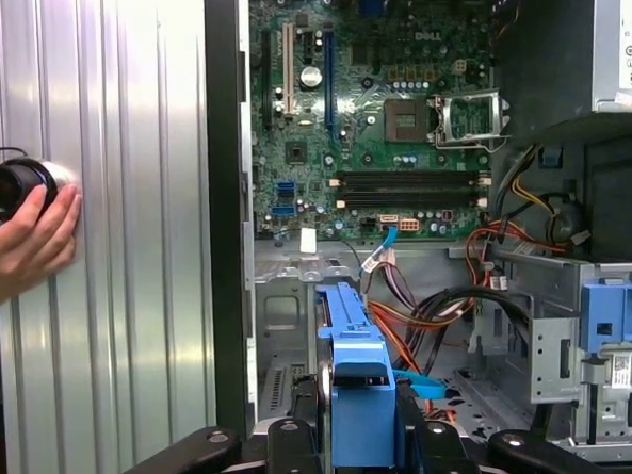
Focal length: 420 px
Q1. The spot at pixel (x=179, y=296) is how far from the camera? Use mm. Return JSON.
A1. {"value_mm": 443}

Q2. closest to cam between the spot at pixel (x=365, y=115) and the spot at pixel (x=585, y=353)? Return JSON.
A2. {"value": "spot at pixel (x=585, y=353)"}

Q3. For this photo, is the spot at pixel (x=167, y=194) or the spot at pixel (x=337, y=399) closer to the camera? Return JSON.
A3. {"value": "spot at pixel (x=337, y=399)"}

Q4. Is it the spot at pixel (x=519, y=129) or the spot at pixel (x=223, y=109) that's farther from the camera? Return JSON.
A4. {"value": "spot at pixel (x=519, y=129)"}

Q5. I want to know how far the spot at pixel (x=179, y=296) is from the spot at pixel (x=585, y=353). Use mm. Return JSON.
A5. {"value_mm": 368}

